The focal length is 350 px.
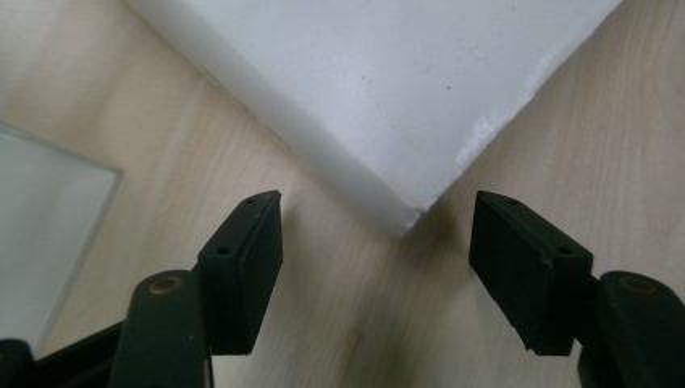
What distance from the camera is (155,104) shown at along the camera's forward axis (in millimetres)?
121

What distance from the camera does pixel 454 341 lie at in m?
0.104

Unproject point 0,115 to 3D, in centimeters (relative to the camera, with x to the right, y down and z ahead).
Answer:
(-11.9, -2.7, 12.2)

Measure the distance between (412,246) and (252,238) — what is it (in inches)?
2.19

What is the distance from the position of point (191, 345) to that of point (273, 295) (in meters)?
0.059

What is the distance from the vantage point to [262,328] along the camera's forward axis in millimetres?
106

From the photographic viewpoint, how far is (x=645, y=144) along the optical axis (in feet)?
0.378

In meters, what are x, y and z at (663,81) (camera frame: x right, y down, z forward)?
(0.110, -0.039, 0.119)

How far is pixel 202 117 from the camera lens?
12.0 centimetres

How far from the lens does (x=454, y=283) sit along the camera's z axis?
0.108 meters

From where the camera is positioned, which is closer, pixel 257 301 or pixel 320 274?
pixel 257 301

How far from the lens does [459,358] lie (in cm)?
10.3

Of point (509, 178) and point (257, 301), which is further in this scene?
point (509, 178)

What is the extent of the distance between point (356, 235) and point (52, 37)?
0.433 feet

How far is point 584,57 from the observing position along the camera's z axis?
12.2cm

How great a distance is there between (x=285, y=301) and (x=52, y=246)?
78mm

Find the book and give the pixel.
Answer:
[404, 97]

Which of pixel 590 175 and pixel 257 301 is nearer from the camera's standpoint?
pixel 257 301
